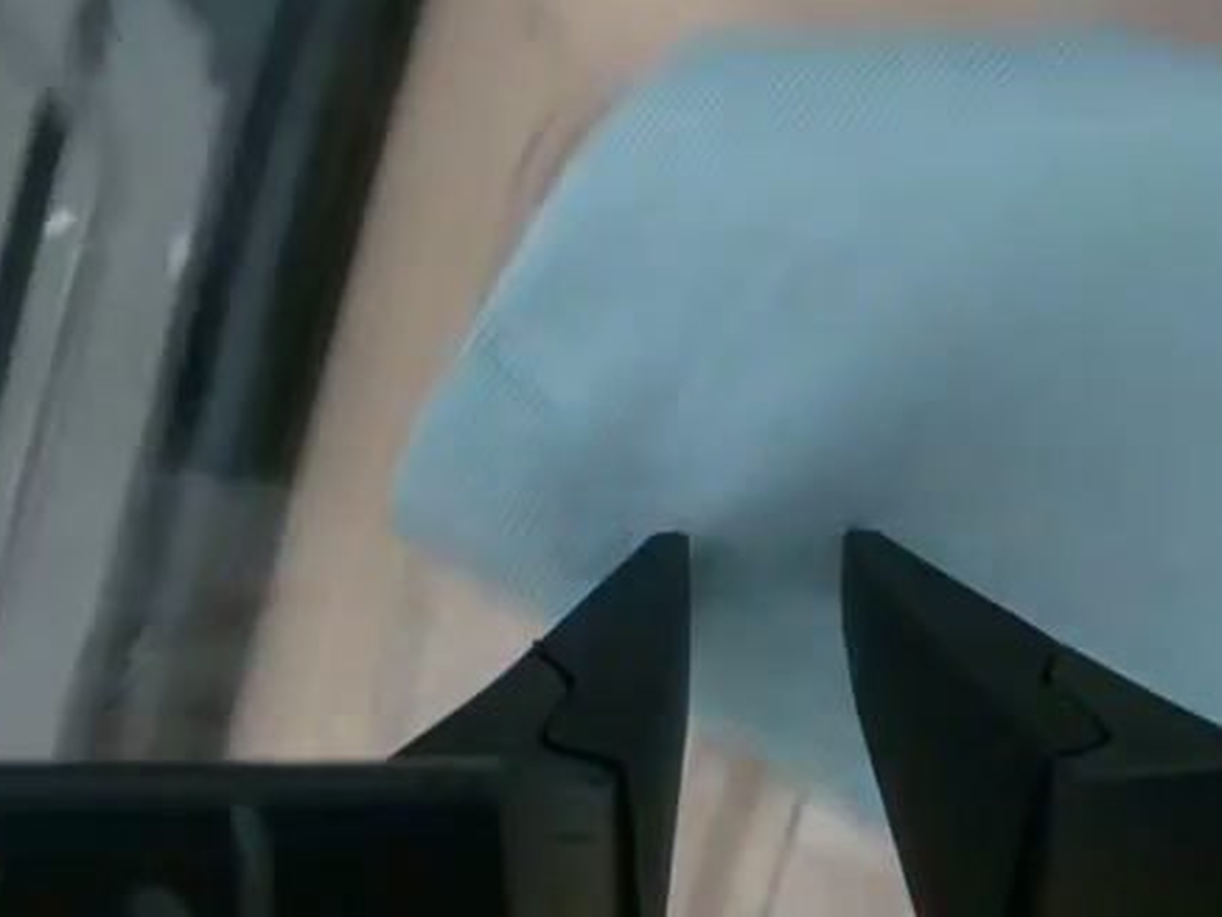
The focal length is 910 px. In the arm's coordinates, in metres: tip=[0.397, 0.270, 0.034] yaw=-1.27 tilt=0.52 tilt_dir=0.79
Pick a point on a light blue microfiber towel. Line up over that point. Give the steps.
Light blue microfiber towel: at (1086, 304)
Going straight down, the gripper lands at: (779, 575)
Error right in the picture ≈ 0.038 m
Error up in the picture ≈ 0.032 m
Picture right, in the arm's axes = (cos(yaw), sin(yaw)) = (cos(-1.27), sin(-1.27)) = (0.296, -0.955)
Picture up, in the arm's axes = (-sin(yaw), cos(yaw)) = (0.955, 0.296)
Move = error right × picture right + error up × picture up = 0.038 × (0.296, -0.955) + 0.032 × (0.955, 0.296) = (0.042, -0.027) m
New position = tip + move = (0.397, 0.270) + (0.042, -0.027) = (0.439, 0.243) m
Length of the move = √(0.042² + (-0.027)²) = 0.050 m
Lined up before moving (within 0.02 m)? 0.050 ≥ 0.02, so no
